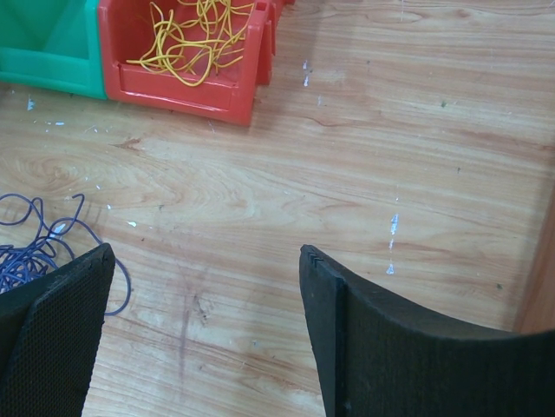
What distance is the red plastic bin at pixel (x=218, y=100) from the camera at? [cm] Reply in plain English. The depth is 26.9cm.
Relative to my gripper, is the green plastic bin at pixel (x=37, y=34) on the left or the right? Reply in plain English. Going by the photo, left.
How much do the fingers need to go left or right to get in line with the red plastic bin at pixel (x=218, y=100)? [cm] Reply in plain English. Approximately 0.3cm right.
